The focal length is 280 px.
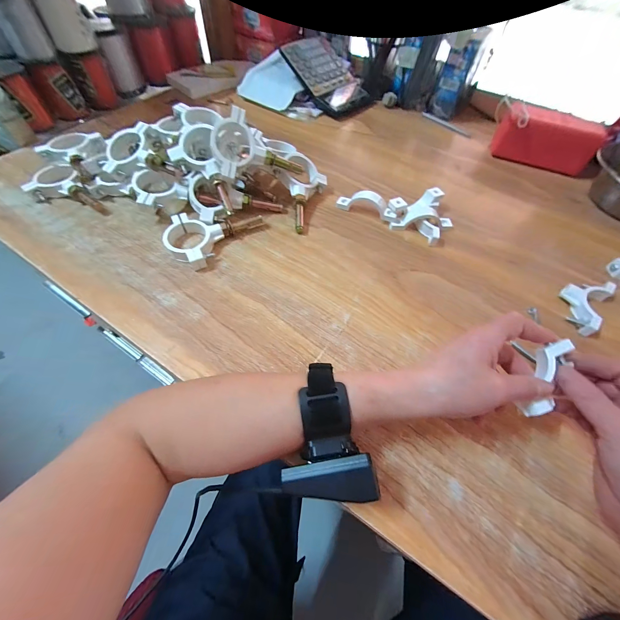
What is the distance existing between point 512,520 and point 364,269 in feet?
0.898

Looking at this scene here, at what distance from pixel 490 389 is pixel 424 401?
0.045 meters

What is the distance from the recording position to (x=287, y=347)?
0.972ft

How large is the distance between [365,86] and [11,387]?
1.531 meters

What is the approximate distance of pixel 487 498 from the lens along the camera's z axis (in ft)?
0.762

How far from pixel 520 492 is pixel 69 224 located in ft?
1.938

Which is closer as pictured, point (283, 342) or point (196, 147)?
point (283, 342)

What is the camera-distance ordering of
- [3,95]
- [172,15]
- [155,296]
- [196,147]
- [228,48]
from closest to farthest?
[155,296]
[196,147]
[3,95]
[172,15]
[228,48]

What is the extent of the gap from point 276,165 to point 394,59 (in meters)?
0.449

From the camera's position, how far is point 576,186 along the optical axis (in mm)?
490

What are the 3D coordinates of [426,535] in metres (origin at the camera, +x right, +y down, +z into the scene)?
(0.091, 0.175, 0.218)

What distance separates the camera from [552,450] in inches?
10.07

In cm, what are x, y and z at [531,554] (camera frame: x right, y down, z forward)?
(16.9, 18.7, 21.4)

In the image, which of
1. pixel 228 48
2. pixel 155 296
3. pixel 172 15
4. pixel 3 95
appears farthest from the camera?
pixel 228 48

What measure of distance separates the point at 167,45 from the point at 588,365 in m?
0.908

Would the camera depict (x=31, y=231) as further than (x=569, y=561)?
Yes

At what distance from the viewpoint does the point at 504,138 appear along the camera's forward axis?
507 millimetres

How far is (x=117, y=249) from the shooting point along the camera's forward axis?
361mm

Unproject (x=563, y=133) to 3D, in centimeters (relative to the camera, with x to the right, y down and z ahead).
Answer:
(41.9, -29.1, 46.4)

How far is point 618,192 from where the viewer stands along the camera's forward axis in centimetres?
43.2

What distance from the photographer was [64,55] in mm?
492

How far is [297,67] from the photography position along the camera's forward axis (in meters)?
0.569

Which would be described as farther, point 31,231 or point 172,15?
point 172,15
